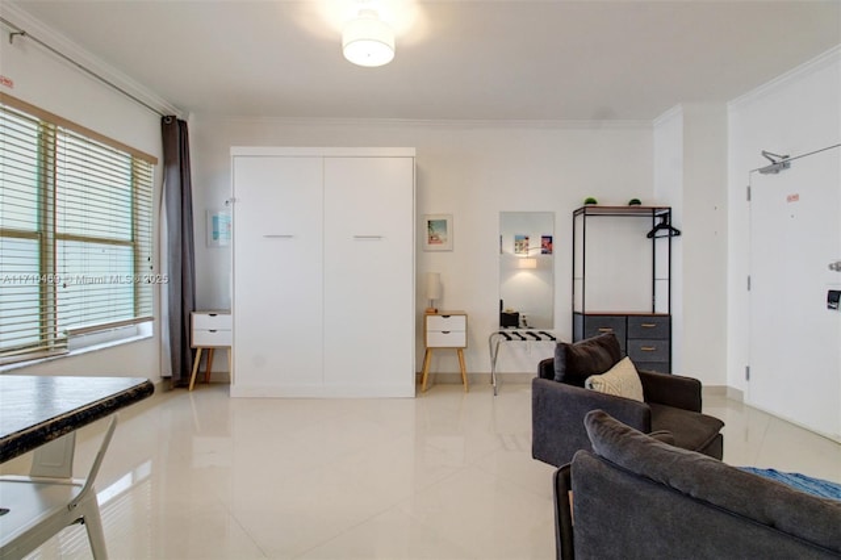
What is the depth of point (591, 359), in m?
2.137
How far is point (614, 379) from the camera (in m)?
2.045
